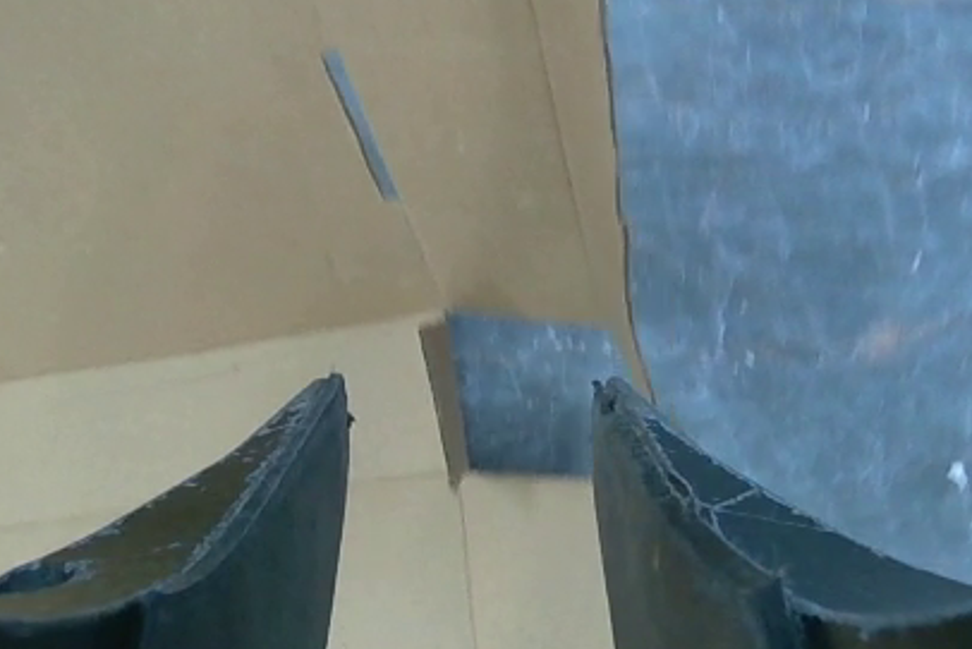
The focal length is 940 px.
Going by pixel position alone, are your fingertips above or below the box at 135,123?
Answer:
below
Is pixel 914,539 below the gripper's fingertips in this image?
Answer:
yes
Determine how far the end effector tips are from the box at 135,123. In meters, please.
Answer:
0.174
